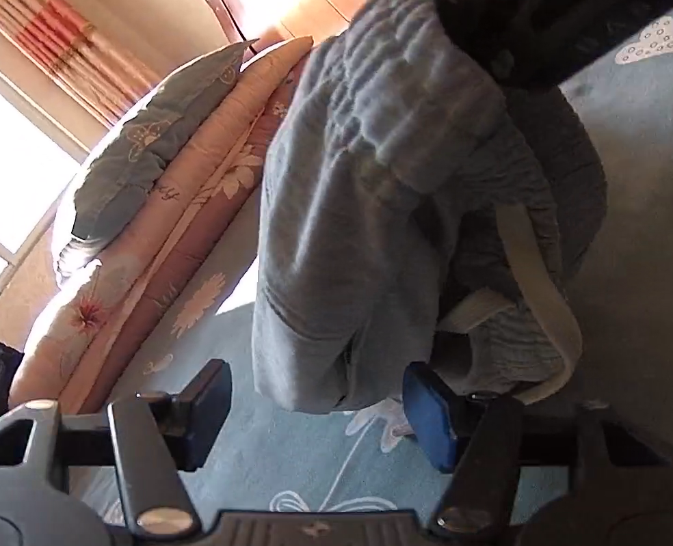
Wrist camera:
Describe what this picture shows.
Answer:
A piece of grey clothing with a gathered waistband is held up over a bed, with a dark gripper in the foreground and folded bedding and a pillow near a window.
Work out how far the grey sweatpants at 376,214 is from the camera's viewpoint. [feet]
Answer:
0.4
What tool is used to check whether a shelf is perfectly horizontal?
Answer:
A spirit level
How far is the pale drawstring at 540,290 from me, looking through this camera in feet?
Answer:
0.4
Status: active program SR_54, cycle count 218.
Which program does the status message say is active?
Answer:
SR_54
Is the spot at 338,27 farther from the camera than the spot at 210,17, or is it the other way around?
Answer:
spot at 210,17
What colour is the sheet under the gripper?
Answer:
The sheet is a muted blue-green.
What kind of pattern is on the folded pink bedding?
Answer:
It has a floral pattern.
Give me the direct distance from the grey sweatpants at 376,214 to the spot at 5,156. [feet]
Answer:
9.4
